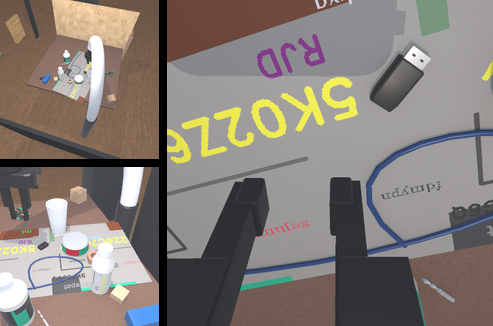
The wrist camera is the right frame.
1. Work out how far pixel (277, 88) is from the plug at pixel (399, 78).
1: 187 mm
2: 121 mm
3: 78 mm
3
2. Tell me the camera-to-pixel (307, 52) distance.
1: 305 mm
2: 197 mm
2
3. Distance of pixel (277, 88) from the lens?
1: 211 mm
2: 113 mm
1
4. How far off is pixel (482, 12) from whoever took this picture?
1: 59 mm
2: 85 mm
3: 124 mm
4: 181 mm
4
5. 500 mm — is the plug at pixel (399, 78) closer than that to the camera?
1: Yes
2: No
1
